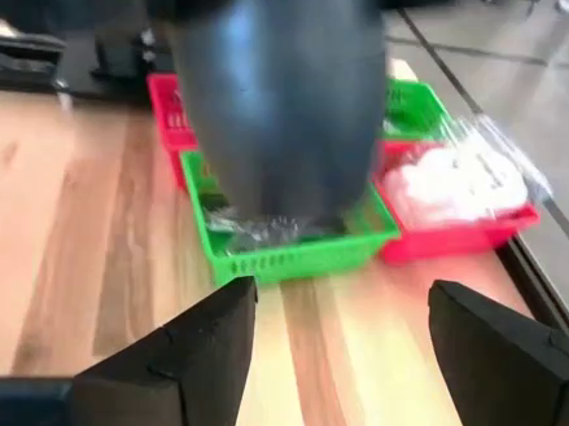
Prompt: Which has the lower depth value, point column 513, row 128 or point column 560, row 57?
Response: point column 513, row 128

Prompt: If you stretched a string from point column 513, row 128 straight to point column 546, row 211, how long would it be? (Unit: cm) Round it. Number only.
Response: 76

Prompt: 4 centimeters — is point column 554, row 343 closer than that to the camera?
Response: No

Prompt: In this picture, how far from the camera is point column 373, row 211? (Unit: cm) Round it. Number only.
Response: 35

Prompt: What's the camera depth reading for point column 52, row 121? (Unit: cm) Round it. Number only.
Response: 42

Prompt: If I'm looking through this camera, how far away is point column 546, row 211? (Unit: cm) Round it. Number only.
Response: 199

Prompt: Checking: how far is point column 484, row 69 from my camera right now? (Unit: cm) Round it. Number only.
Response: 308

